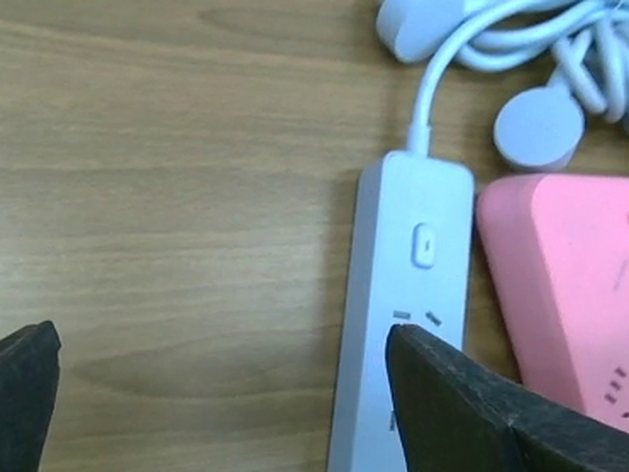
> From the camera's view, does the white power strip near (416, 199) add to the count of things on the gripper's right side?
yes
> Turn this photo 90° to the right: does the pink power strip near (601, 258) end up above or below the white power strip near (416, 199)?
below
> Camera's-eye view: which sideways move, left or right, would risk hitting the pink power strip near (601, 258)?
right
